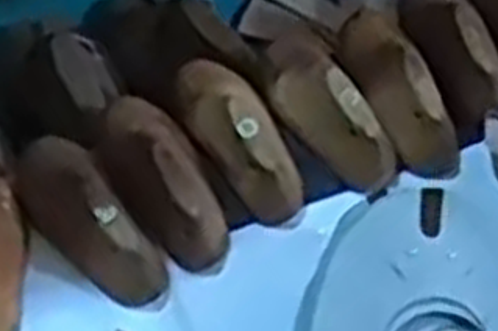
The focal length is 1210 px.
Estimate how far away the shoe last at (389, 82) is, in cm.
77.9
